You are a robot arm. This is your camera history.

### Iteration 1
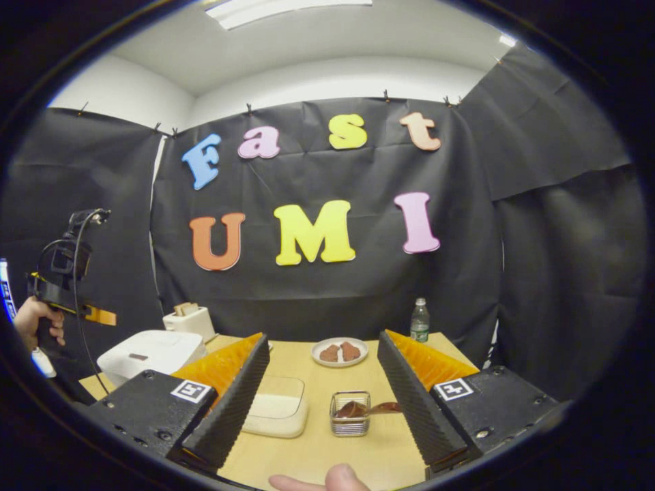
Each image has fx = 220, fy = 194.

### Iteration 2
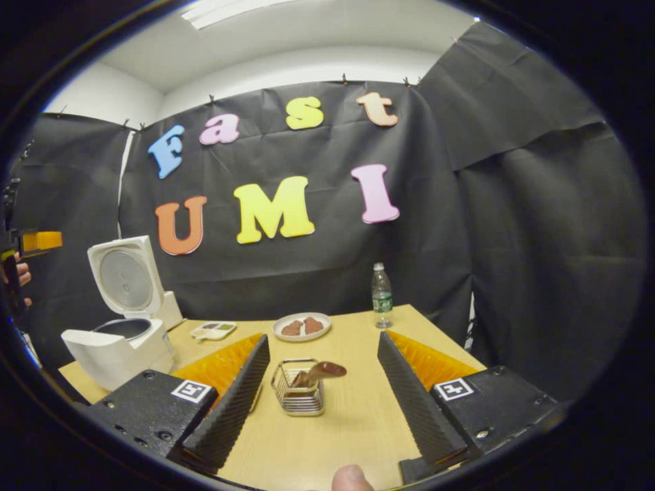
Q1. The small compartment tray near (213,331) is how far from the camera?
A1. Roughly 27.8in


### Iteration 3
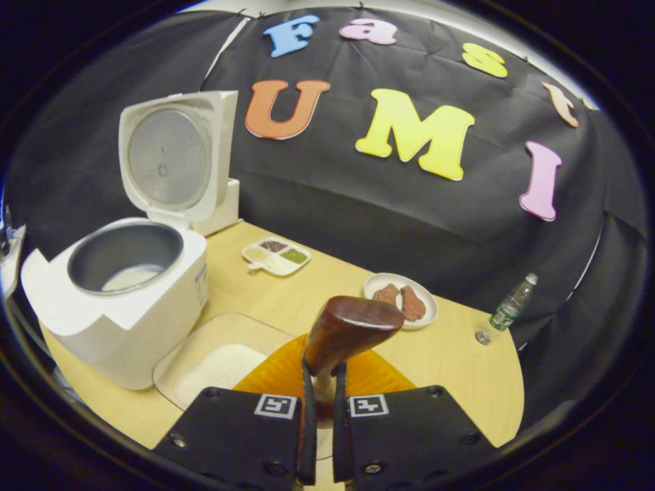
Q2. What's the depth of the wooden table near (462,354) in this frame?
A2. Roughly 14.8in

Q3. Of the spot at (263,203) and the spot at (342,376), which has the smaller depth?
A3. The spot at (342,376)

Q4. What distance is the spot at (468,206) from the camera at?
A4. Roughly 22.9in

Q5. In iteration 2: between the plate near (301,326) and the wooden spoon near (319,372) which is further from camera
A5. The plate


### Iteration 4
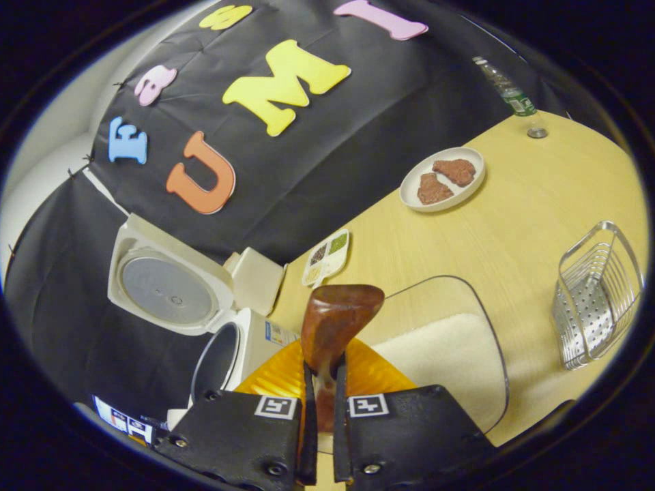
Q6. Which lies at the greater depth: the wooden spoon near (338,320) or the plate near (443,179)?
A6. The plate

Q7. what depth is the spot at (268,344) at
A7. Roughly 9.6in

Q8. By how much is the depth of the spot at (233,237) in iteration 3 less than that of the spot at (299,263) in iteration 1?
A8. 12.1in

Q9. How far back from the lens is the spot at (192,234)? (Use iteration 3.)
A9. Roughly 12.6in


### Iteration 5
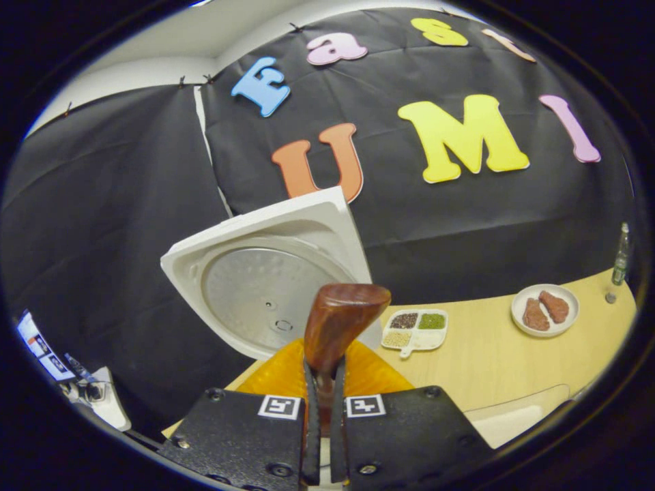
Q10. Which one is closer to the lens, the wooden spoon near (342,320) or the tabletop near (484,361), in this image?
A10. The wooden spoon

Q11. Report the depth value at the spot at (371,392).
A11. Roughly 2.9in

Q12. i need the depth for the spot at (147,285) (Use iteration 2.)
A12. Roughly 17.3in


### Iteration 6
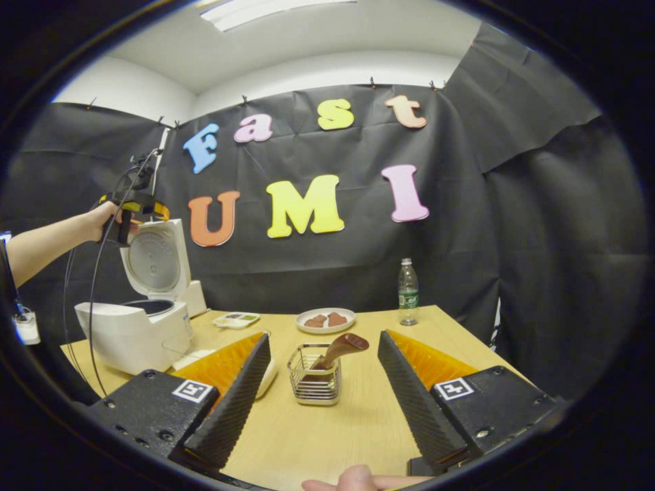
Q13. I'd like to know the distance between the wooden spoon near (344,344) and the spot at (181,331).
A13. Roughly 17.6in

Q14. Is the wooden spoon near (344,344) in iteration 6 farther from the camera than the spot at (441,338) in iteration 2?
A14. No

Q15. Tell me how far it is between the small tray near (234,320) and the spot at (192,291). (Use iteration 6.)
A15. Roughly 10.2in

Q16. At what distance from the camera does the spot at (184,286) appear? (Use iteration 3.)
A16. Roughly 9.6in

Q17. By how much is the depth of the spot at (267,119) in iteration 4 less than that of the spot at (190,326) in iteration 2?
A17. 8.1in

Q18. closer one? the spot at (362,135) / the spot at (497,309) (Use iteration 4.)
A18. The spot at (497,309)

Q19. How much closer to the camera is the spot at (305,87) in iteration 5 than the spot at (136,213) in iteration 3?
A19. 4.0in

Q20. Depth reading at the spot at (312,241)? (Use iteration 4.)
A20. Roughly 31.7in

